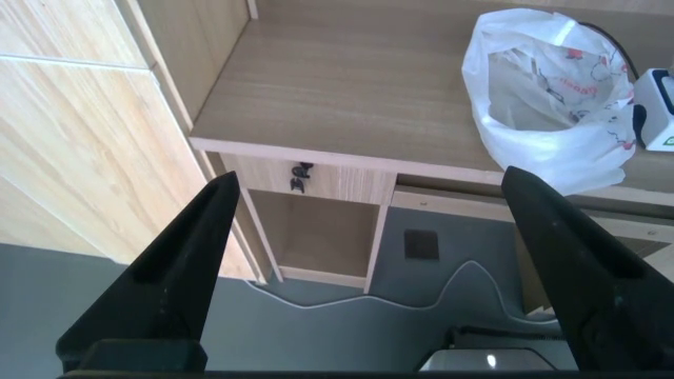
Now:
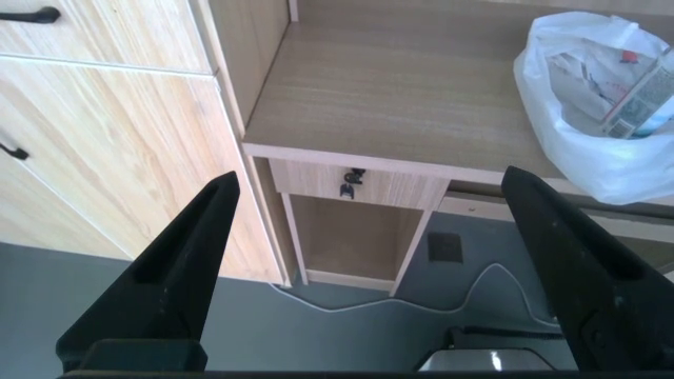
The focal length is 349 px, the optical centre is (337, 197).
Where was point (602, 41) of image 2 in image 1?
[542, 38]
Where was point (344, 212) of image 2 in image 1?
[319, 209]
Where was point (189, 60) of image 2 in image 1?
[123, 54]
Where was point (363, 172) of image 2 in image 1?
[311, 166]
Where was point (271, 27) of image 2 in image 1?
[223, 24]
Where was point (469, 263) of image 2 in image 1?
[444, 260]
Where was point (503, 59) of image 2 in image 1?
[458, 54]
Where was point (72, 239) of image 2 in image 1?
[45, 236]
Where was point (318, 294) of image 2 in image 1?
[293, 291]
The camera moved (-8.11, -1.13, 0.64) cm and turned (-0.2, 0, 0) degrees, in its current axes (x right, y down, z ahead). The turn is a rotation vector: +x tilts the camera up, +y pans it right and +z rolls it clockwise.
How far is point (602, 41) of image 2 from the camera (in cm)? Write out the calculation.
Same point in image 1: (542, 38)
Lens distortion: small
With the camera's turn undone = (542, 38) rotated by (0.2, 0, 0) degrees = (542, 37)
Disparity in x = 542 - 602 = -60 px
Pixels from centre = 542 - 337 = 205 px
Depth = (focal length × move right - pixels from centre × move ahead) / disparity = (349 × (-8.11) - 205 × 0.64) / (-60) = (-2830.39 - 131.2) / (-60) = -2961.59 / (-60) = 49.4 cm
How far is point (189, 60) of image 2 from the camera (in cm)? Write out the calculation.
Same point in image 1: (123, 54)
Lens distortion: small
With the camera's turn undone = (123, 54) rotated by (0.2, 0, 0) degrees = (123, 53)
Disparity in x = 123 - 189 = -66 px
Pixels from centre = 123 - 337 = -214 px
Depth = (focal length × move right - pixels from centre × move ahead) / disparity = (349 × (-8.11) - (-214) × 0.64) / (-66) = (-2830.39 - (-136.96)) / (-66) = -2693.43 / (-66) = 40.8 cm
